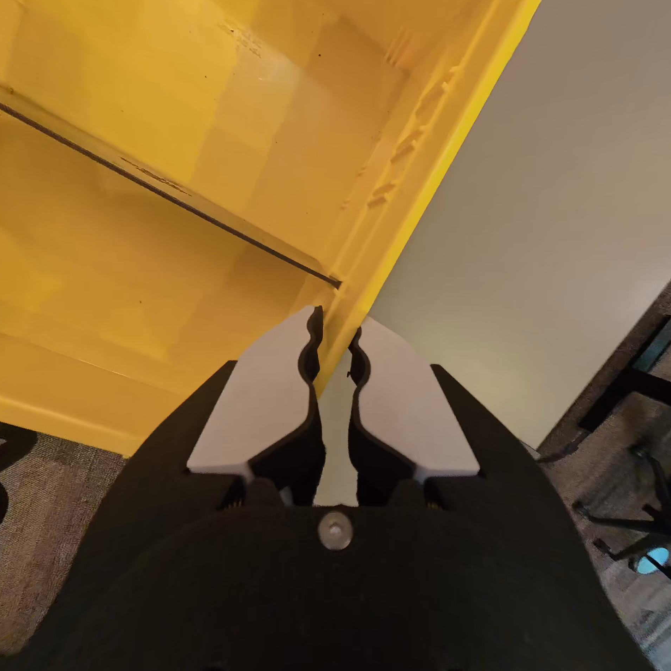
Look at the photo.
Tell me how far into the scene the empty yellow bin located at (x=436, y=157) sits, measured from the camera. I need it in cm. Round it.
Looks like 11cm.
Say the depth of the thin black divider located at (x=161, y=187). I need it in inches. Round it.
Approximately 5in.
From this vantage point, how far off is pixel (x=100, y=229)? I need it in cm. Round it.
Maybe 17cm.
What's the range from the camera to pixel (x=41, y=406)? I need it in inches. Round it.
Pixel (x=41, y=406) sits about 6in away.
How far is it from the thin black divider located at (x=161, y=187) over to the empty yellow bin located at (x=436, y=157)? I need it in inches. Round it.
They're about 5in apart.
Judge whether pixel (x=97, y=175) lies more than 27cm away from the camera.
no
